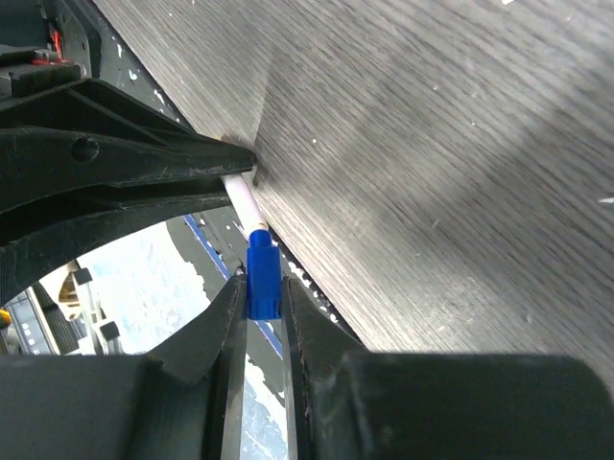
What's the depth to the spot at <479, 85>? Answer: 4.2 in.
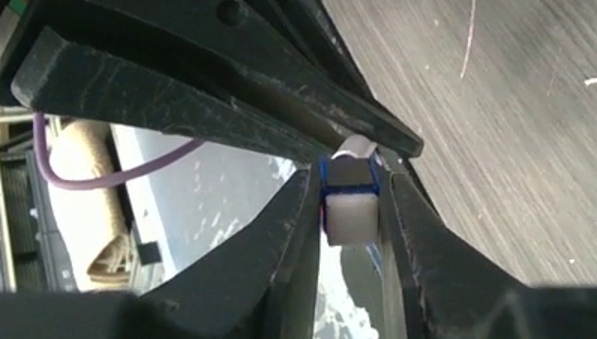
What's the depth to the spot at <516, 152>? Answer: 10.5 in.
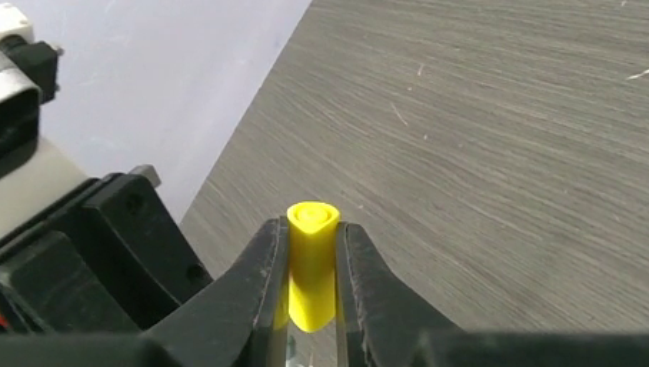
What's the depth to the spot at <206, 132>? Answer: 29.1 in.
